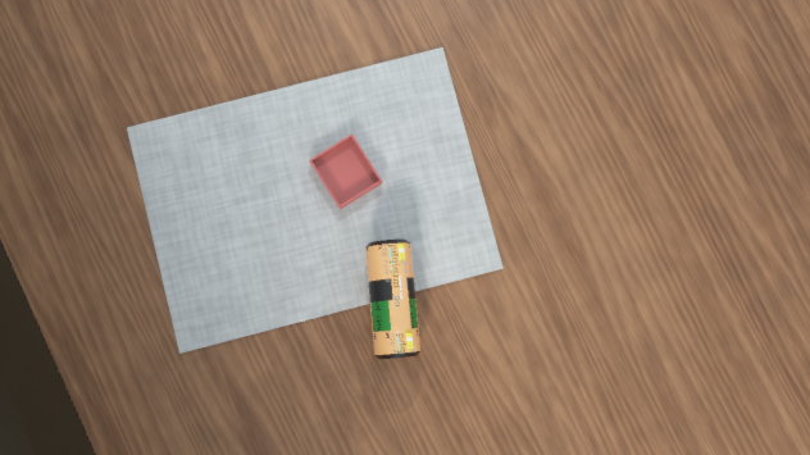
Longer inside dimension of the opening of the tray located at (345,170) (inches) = 2.5 inches
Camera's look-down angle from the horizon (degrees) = 84 degrees
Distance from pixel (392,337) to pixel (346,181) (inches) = 7.9 inches
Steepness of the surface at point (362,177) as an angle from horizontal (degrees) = 0 degrees
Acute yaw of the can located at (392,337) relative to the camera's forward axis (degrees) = 6 degrees
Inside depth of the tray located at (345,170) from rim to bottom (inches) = 0.5 inches
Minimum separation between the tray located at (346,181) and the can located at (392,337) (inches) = 2.2 inches
